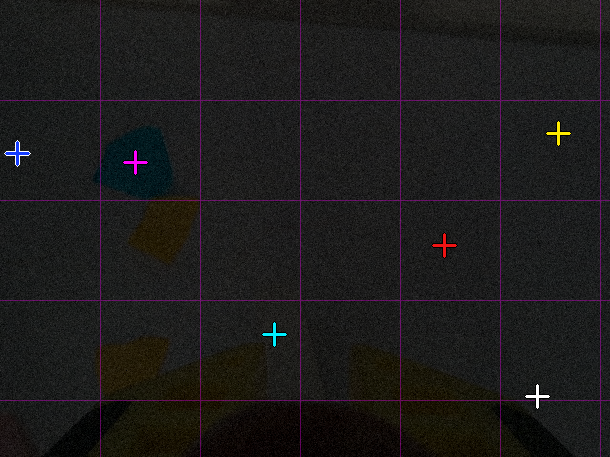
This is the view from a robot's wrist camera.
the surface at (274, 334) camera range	16.4 cm
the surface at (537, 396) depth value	24.2 cm
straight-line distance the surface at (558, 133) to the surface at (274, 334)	31.7 cm
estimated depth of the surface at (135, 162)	31.3 cm
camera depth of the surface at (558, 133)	32.7 cm
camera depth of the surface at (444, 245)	28.4 cm
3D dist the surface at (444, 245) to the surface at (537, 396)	11.5 cm
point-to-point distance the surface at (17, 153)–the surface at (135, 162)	10.4 cm
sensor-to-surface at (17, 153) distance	31.7 cm
